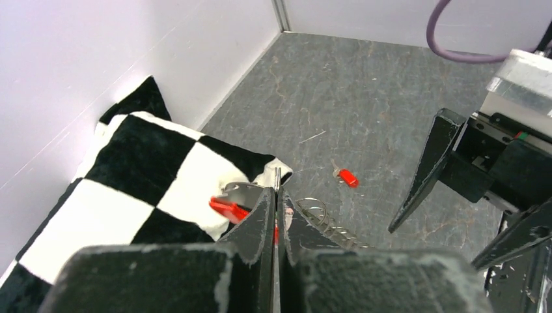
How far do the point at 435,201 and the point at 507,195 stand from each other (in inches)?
11.67

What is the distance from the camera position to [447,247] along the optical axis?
468mm

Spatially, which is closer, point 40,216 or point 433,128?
point 433,128

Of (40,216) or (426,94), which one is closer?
(40,216)

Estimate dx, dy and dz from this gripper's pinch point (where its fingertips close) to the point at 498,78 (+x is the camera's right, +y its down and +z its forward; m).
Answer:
(0.136, -0.067, 0.022)

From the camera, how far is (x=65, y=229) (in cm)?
43.4

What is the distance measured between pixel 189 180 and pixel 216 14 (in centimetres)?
49.6

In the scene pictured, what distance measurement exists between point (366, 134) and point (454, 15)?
0.376m

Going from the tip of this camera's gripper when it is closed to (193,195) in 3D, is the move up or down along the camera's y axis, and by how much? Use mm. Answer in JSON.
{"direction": "down", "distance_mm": 47}

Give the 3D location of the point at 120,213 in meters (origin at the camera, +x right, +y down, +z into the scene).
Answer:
(-0.255, 0.089, 0.445)

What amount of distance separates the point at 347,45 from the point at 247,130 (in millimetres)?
395

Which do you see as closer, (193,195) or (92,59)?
(193,195)

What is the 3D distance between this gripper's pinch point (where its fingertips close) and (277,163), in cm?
46.3

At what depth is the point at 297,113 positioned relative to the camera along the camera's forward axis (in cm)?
72.8

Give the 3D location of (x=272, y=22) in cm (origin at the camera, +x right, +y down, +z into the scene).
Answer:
(-2.7, -45.3, 94.3)

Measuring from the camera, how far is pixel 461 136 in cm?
24.2

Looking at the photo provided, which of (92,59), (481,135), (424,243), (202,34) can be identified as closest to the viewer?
(481,135)

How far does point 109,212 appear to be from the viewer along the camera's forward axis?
0.443 metres

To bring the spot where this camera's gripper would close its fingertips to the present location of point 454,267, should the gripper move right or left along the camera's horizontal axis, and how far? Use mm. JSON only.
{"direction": "right", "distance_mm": 22}

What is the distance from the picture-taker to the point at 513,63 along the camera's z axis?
16.3 cm

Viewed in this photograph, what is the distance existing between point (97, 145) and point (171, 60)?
0.273m

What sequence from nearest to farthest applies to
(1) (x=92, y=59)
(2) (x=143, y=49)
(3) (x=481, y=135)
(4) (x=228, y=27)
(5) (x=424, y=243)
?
(3) (x=481, y=135), (5) (x=424, y=243), (1) (x=92, y=59), (2) (x=143, y=49), (4) (x=228, y=27)

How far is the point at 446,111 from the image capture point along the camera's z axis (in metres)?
0.225

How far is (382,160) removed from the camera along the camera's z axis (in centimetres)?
58.9

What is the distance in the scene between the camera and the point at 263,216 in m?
0.101

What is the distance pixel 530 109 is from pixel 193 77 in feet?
2.380

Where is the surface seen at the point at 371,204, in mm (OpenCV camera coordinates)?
(176, 91, 544)
